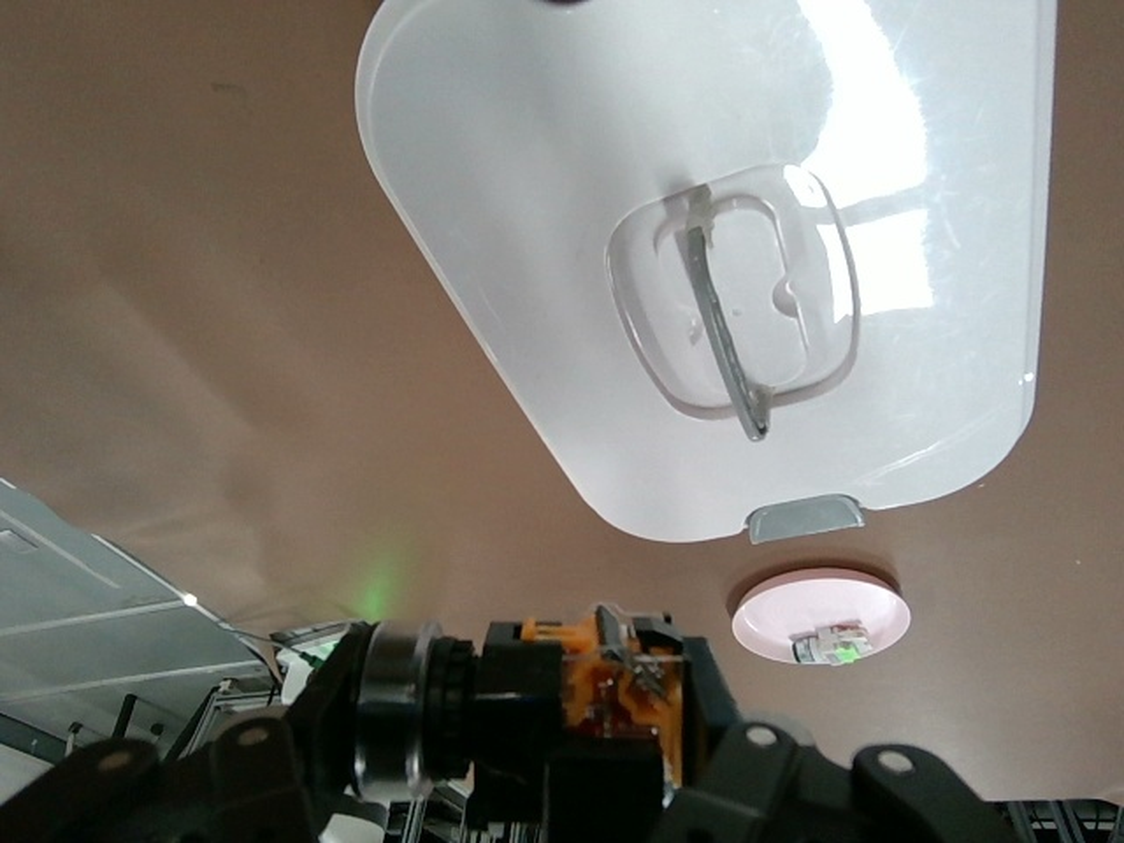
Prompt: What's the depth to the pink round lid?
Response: ~73.5 cm.

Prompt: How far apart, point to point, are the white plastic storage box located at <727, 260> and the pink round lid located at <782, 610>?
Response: ~55.3 cm.

